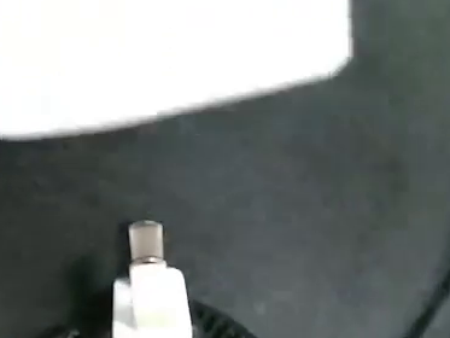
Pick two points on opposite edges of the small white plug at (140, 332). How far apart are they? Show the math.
True size ≈ 1.6 cm
Edges: (112, 332), (192, 332)
Apparent size = 192 − 112 = 80 px
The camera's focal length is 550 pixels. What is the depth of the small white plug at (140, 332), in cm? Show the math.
Distance from the camera = focal length × true size / apparent size = 550 × 1.6 / 80 = 11.0 cm
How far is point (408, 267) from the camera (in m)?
0.158
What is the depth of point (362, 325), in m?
0.161
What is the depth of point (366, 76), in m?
0.120
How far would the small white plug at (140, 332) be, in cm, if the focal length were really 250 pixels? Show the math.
Distance from the camera = focal length × true size / apparent size = 250 × 1.6 / 80 = 5.0 cm
